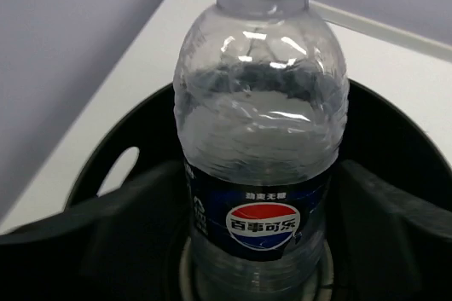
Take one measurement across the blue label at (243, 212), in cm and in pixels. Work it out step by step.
True span ≈ 4.6 cm
Endpoints: (192, 209), (308, 217)
Apparent span = √((308 − 192)² + (217 − 209)²) = 116 px
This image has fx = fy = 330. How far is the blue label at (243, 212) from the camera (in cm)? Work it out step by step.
Distance from the camera = focal length × true span / apparent span = 330 × 4.6 / 116 = 13.1 cm
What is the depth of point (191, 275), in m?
0.23
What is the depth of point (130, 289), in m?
0.10
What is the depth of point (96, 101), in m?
0.45
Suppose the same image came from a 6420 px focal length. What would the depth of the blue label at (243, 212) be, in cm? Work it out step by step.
Distance from the camera = focal length × true span / apparent span = 6420 × 4.6 / 116 = 254.6 cm
